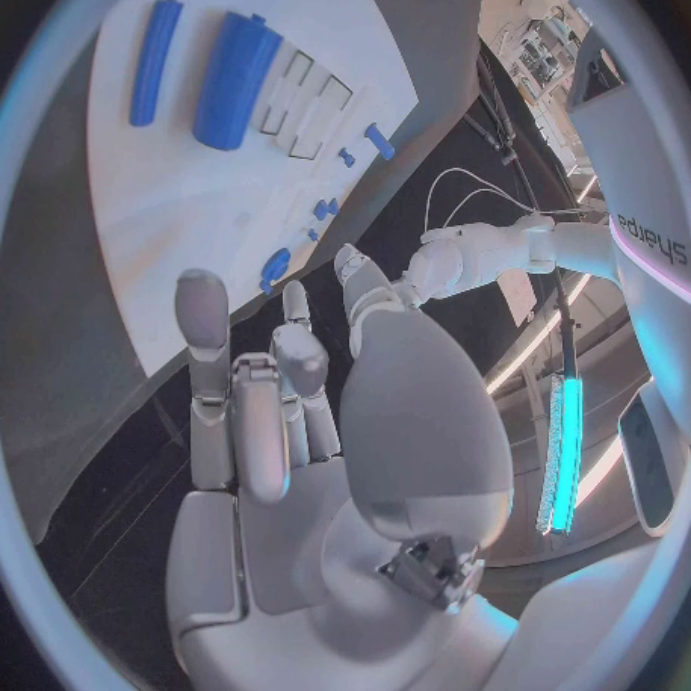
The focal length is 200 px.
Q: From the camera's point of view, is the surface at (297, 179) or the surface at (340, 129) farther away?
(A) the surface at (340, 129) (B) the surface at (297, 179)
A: B
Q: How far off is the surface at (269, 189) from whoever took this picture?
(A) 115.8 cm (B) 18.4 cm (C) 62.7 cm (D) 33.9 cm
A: B
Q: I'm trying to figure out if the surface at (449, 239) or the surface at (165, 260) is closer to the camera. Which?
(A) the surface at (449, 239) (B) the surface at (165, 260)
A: B
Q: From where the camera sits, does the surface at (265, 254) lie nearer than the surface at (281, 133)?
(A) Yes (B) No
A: B
